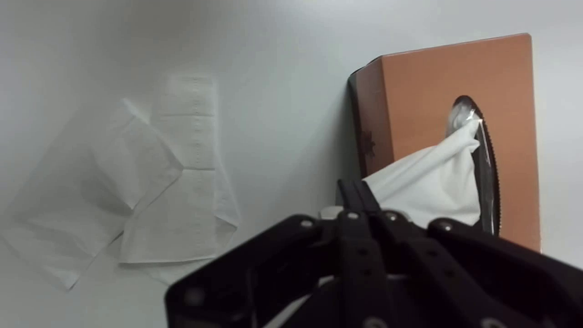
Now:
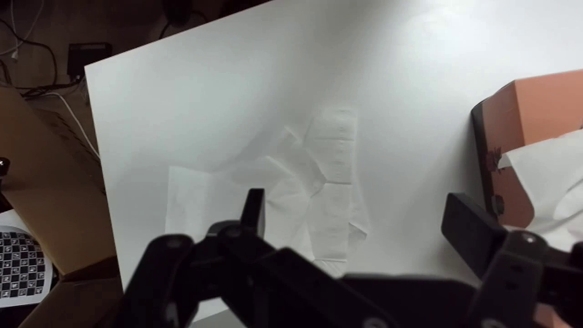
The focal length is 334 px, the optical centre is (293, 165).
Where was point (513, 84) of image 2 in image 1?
[381, 60]
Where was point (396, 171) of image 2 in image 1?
[267, 152]
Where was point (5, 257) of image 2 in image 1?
out of view
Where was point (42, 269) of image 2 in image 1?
out of view
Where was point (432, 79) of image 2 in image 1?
[304, 37]
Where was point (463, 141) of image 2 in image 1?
[339, 115]
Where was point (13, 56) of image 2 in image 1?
out of view
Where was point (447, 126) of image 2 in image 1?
[322, 97]
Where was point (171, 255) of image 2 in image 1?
on the gripper
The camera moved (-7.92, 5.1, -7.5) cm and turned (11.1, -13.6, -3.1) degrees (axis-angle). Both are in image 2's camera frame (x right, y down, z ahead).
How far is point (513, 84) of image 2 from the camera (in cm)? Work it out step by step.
In image 1: (381, 60)
Lens distortion: small
Without the rotation = (381, 60) rotated by (-11.1, 13.6, 3.1) degrees = (472, 129)
Disparity in y = 129 - 84 = 45 px
Pixels from centre = 129 - 165 = -36 px
Depth = (focal length × move down - pixels from centre × move ahead) / disparity = (334 × 5.1 - (-36) × (-7.5)) / 45 = (1703.4 - 270) / 45 = 1433.4 / 45 = 31.9 cm
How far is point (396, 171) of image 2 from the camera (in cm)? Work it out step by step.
In image 1: (267, 152)
Lens distortion: small
Without the rotation = (267, 152) rotated by (-11.1, 13.6, 3.1) degrees = (346, 218)
Disparity in x = 346 - 396 = -50 px
Pixels from centre = 346 - 293 = 53 px
Depth = (focal length × move right - pixels from centre × move ahead) / disparity = (334 × (-7.92) - 53 × (-7.5)) / (-50) = (-2645.28 - (-397.5)) / (-50) = -2247.78 / (-50) = 45.0 cm
